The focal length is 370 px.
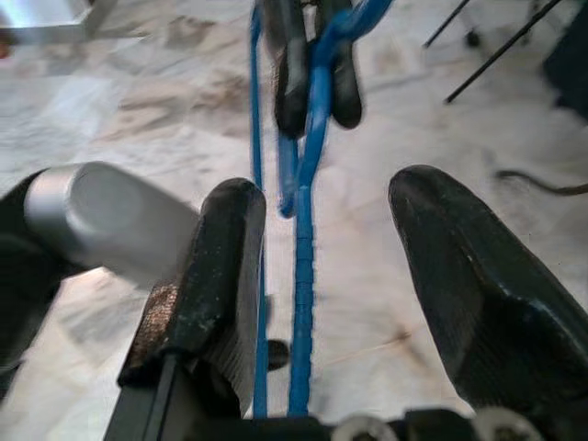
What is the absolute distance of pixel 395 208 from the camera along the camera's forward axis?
0.331 feet

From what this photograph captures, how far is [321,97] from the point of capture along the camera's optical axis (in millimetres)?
131

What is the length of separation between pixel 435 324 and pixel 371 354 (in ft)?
2.74

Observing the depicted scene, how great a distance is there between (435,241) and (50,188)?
0.28 metres

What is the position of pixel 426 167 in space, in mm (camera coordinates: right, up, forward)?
(33, 12, 91)

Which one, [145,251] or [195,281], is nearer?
[195,281]

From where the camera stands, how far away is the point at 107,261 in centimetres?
28.4

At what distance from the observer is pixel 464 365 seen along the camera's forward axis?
67mm

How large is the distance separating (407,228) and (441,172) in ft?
0.05

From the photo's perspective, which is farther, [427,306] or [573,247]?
[573,247]

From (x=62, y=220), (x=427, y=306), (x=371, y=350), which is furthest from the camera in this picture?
(x=371, y=350)

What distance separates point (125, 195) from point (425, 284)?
0.875 ft

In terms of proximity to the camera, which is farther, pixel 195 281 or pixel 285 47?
pixel 285 47

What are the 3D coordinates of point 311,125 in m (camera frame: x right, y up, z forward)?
(0.006, 0.032, 0.129)

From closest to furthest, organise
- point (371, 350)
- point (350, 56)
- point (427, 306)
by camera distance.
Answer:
point (427, 306), point (350, 56), point (371, 350)

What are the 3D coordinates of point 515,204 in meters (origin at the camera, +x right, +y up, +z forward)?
(0.662, 0.033, 1.098)

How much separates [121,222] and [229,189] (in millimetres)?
229

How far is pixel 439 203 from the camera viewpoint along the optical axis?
0.08 meters

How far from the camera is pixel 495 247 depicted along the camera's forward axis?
63 millimetres

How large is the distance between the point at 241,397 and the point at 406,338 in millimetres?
873

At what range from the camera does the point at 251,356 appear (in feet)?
0.22

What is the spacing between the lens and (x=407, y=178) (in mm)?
93

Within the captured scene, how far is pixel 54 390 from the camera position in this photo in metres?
0.84
